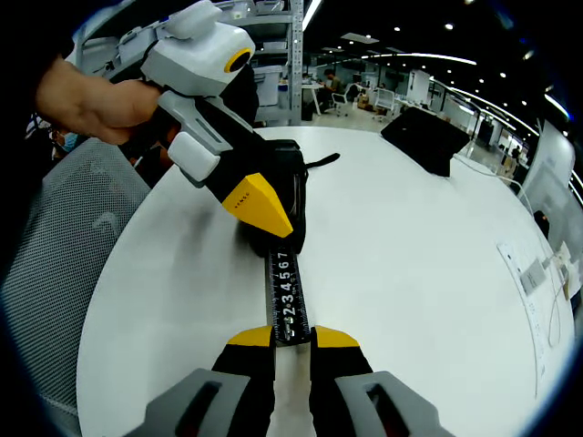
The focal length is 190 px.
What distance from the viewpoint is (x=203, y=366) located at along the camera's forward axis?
4.16 inches

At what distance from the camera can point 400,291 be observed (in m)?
0.153

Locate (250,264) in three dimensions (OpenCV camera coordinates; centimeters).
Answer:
(-4.0, 3.0, 17.3)

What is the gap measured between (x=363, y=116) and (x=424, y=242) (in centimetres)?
454.9

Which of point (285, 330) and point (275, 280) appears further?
point (275, 280)

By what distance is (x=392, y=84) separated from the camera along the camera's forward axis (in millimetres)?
3746

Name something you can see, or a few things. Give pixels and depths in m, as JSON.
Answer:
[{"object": "blade", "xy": [287, 291], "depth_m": 0.127}]

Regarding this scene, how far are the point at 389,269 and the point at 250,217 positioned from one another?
138 mm

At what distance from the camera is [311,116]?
3236 millimetres

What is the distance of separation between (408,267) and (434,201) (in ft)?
0.555

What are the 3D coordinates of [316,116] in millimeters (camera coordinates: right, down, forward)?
(471, -2407, 3467)

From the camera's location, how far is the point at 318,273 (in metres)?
0.167

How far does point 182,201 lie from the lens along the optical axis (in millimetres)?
241

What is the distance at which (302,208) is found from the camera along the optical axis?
156 millimetres

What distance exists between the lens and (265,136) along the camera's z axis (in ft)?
1.399

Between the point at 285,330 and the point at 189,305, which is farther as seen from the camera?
the point at 189,305

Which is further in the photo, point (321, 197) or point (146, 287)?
point (321, 197)

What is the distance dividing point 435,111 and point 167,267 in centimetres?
566.1
